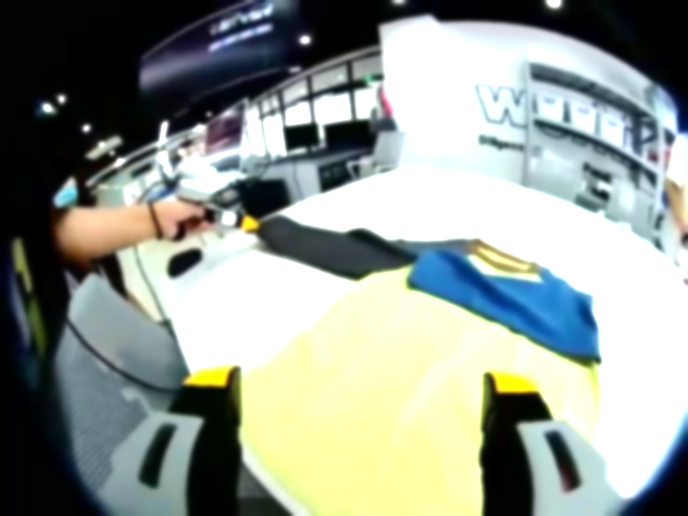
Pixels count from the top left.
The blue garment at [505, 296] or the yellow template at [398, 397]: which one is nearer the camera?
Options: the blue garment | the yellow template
the yellow template
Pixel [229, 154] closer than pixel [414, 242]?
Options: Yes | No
No
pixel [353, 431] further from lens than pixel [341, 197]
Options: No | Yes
No
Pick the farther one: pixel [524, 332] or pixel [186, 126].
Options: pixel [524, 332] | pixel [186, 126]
pixel [186, 126]
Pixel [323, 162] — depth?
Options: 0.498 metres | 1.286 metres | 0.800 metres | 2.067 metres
2.067 metres
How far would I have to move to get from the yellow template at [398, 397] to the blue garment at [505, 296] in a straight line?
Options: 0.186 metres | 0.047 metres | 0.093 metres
0.186 metres
